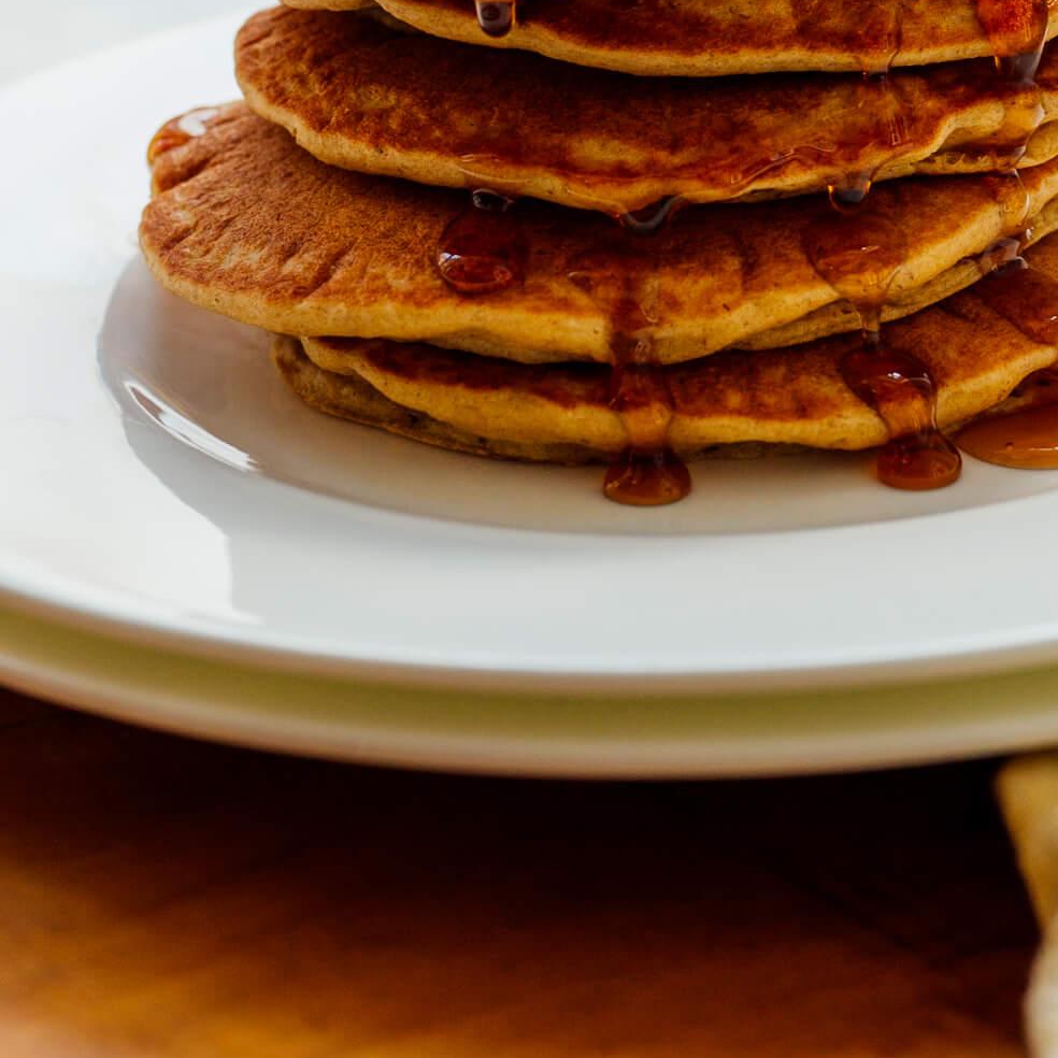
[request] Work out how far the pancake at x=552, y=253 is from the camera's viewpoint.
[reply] Maybe 39.7 centimeters.
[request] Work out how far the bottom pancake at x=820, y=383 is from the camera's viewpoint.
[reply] Maybe 39.2 centimeters.
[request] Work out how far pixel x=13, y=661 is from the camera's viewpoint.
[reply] Maybe 34.4 centimeters.
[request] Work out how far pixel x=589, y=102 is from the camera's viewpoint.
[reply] Maybe 40.0 centimeters.
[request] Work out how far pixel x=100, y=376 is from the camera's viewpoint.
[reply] Maybe 40.5 centimeters.
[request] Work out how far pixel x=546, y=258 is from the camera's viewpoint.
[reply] Maybe 39.6 centimeters.
